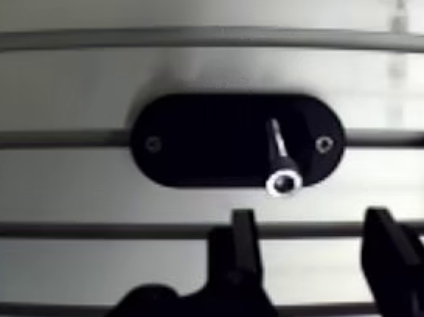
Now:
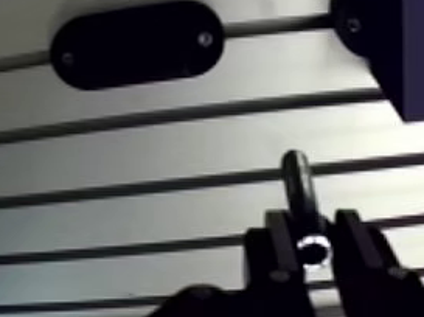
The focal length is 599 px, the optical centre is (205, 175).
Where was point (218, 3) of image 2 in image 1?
[342, 104]
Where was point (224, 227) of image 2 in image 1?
out of view
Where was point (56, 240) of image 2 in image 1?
out of view
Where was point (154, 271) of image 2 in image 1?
out of view
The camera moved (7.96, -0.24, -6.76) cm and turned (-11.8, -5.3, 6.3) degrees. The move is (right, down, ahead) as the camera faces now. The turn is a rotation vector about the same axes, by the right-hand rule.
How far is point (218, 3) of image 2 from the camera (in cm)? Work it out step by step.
Same point in image 1: (342, 104)
Lens distortion: too large to triangulate
Depth by eye ≈ 33.7 cm
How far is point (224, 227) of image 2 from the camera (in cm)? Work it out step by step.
Same point in image 1: out of view, so can't triangulate
Depth by eye ≈ 41.5 cm
